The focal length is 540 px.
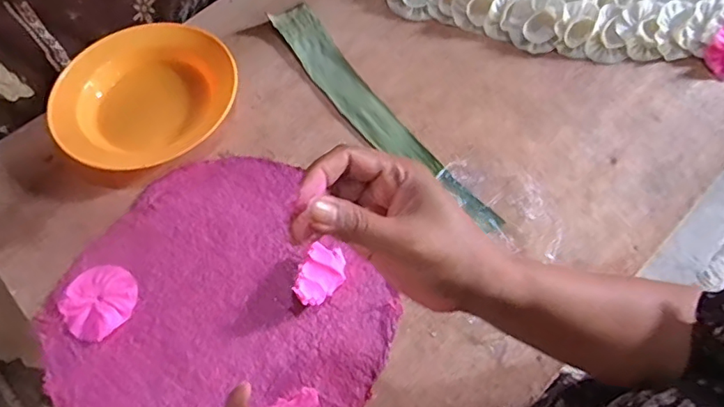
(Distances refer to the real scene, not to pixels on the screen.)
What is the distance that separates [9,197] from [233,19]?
1.162 feet

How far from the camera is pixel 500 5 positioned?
690 mm

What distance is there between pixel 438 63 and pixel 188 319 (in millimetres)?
424

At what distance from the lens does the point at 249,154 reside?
64.5 cm

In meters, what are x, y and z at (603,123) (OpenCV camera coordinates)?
(0.293, -0.098, 0.641)

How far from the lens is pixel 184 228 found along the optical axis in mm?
597

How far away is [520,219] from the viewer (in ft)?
1.897

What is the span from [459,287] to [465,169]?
1.093 ft

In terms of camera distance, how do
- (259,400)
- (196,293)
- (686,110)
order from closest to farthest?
(259,400)
(196,293)
(686,110)

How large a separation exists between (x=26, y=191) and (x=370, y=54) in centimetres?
44.4

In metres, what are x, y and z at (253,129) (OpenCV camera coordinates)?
(-0.131, -0.091, 0.658)

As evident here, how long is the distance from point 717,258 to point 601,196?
1188 millimetres

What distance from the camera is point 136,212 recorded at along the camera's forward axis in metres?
0.606

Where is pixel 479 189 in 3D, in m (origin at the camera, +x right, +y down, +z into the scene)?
(0.133, -0.016, 0.597)

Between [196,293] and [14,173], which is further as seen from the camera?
[14,173]

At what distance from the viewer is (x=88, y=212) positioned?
0.625 metres

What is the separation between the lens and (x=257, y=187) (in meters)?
0.617

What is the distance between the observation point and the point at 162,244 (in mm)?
588

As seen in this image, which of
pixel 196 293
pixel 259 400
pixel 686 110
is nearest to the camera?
pixel 259 400

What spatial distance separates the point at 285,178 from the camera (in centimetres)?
62.0

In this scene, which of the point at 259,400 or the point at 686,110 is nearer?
the point at 259,400

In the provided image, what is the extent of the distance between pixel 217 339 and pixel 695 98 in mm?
616

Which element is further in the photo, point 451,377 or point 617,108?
point 617,108
